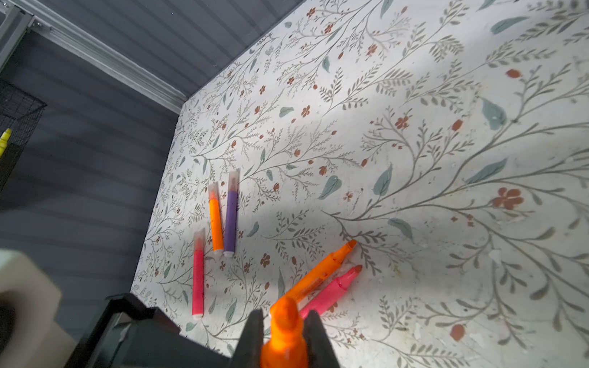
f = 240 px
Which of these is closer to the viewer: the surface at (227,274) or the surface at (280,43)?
That's the surface at (227,274).
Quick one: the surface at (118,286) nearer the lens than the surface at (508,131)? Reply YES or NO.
NO
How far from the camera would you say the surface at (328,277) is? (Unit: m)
Maybe 0.245 m.
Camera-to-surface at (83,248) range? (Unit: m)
0.549 m, roughly.
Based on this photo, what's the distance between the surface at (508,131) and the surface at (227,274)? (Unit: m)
Roughly 0.345 m.
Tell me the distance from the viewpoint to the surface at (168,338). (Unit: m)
That's 0.110 m.
